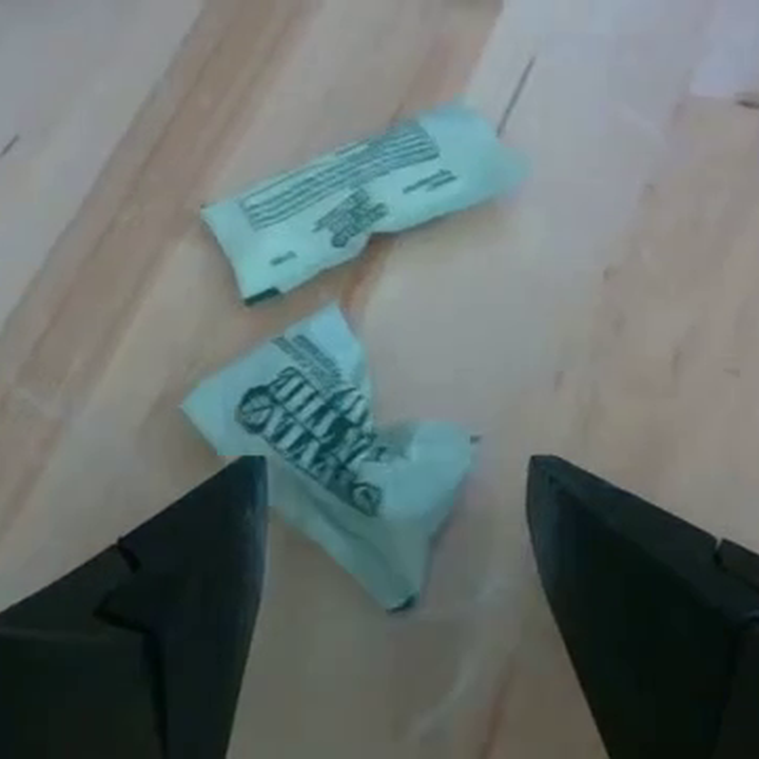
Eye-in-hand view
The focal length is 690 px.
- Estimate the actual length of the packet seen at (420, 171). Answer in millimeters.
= 62
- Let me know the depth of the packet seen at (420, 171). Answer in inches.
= 5.6
